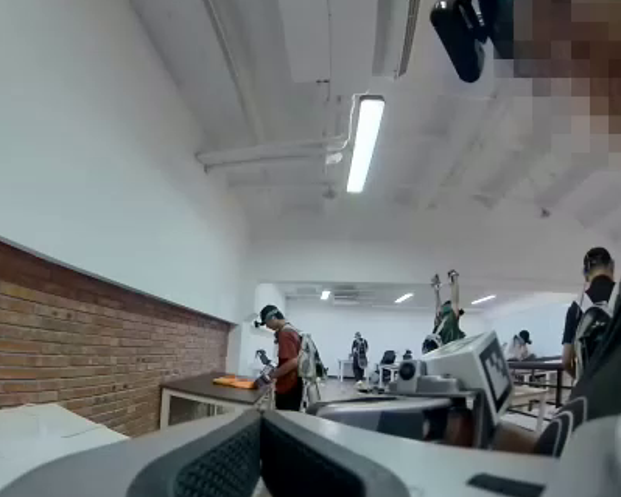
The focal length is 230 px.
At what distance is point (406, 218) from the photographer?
388.8 cm

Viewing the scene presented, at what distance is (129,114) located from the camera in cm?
112.6

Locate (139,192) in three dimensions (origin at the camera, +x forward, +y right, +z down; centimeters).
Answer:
(123.9, -103.7, -39.7)

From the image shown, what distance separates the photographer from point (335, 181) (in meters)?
2.906

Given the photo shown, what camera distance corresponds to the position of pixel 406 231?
381.3cm

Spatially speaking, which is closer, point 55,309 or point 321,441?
point 321,441

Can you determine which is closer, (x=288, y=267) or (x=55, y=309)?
(x=55, y=309)

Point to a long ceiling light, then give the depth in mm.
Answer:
(360, 142), 2152 mm

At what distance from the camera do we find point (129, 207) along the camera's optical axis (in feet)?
3.771

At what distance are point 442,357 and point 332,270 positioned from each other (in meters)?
3.379

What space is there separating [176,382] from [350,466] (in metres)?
2.203

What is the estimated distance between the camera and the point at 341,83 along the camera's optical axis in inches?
64.63

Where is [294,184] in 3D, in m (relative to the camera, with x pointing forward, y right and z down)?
(2.962, -0.178, -0.796)

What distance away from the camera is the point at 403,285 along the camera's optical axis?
11.778 ft

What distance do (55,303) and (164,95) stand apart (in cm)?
164.0

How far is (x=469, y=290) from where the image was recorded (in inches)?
147.64

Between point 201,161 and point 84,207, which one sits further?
point 201,161

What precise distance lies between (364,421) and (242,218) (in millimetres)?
3526
